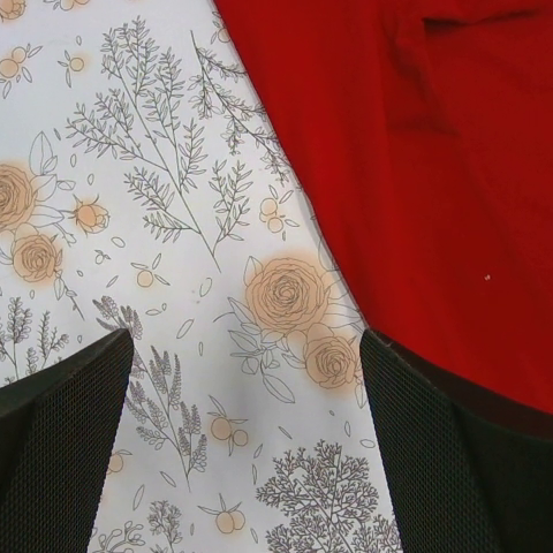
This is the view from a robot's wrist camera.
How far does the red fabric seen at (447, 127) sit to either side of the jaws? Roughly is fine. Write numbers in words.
Right by four inches.
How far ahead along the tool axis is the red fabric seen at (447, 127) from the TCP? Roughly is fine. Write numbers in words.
Five inches.
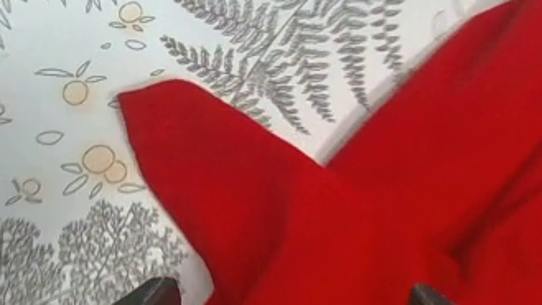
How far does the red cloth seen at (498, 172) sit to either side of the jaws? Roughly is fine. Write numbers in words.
Right by four inches.
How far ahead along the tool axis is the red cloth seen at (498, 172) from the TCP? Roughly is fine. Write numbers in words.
Five inches.
